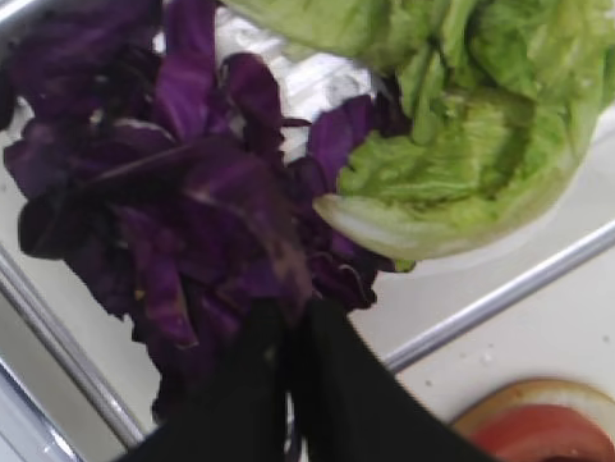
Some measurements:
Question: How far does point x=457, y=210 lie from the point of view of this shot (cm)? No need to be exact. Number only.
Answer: 19

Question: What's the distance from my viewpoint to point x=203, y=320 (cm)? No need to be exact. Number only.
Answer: 19

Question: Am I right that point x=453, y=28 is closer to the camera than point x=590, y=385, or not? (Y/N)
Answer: Y.

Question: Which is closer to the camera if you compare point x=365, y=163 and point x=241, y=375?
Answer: point x=241, y=375

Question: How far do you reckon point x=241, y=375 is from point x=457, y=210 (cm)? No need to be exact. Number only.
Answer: 12

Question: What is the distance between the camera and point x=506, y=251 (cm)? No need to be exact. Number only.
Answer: 22

